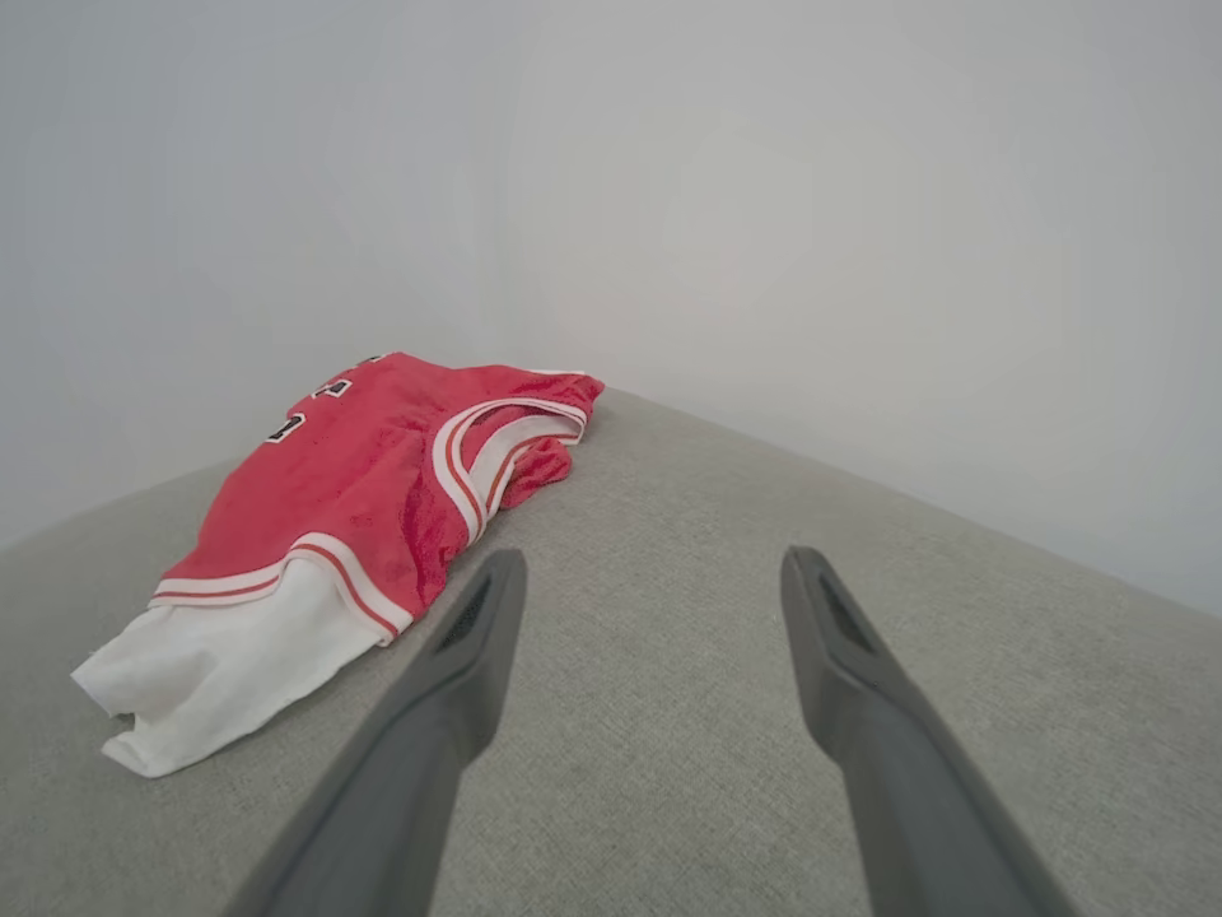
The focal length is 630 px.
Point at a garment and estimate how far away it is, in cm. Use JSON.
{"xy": [345, 522], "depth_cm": 28.8}
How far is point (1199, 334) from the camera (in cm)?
38.4
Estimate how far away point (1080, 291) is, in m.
0.421
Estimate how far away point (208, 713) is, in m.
0.242
